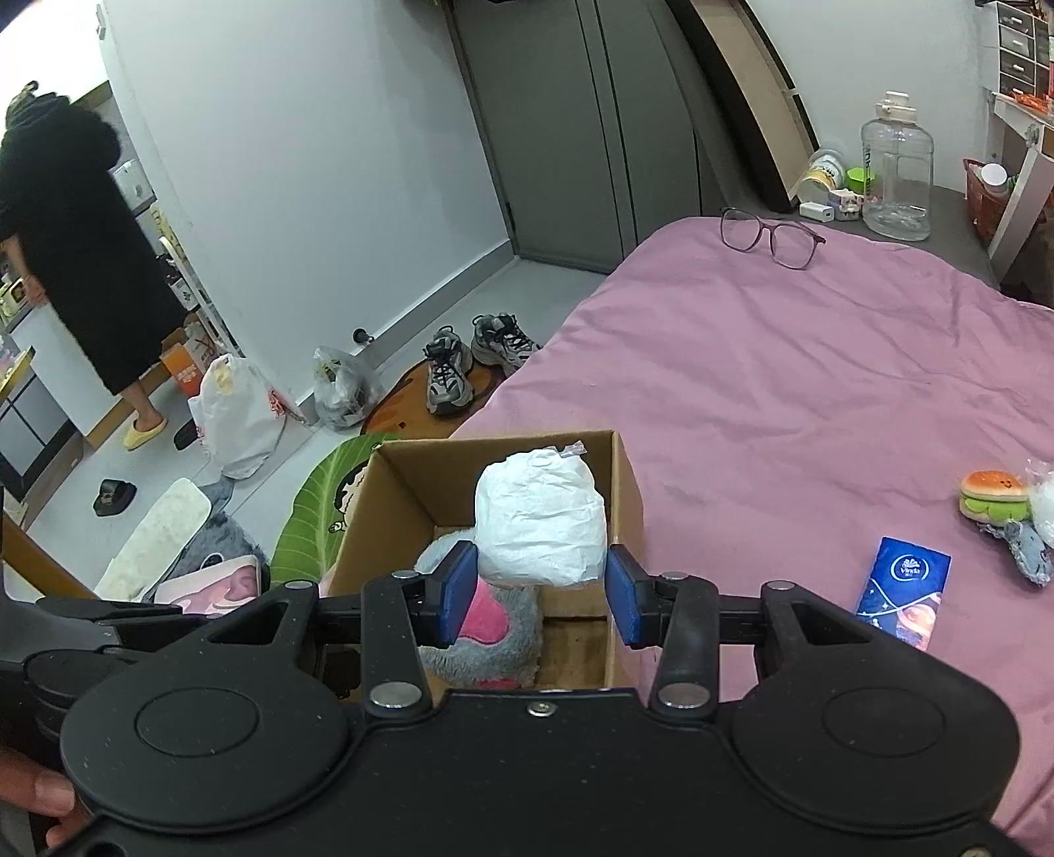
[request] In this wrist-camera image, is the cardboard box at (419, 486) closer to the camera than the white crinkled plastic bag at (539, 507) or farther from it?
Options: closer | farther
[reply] farther
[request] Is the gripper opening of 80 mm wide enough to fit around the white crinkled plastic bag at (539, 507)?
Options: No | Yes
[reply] Yes
